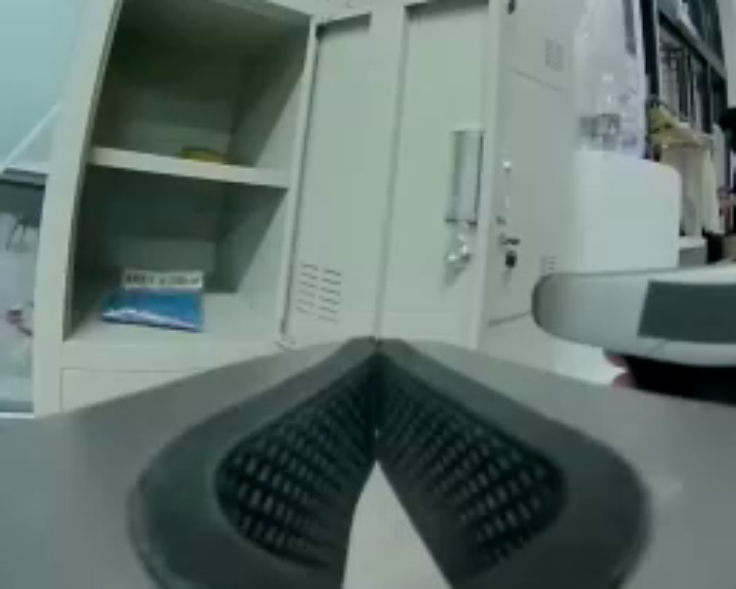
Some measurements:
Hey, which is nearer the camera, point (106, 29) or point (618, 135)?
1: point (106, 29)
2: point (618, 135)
1
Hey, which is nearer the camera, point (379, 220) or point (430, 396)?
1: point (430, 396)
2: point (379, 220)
1
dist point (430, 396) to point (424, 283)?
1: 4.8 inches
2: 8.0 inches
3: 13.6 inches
3
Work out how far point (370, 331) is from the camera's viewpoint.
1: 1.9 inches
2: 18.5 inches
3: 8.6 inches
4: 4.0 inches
2
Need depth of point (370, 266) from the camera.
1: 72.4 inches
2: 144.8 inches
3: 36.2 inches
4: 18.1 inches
4
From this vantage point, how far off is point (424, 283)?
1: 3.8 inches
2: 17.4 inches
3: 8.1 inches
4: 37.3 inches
2
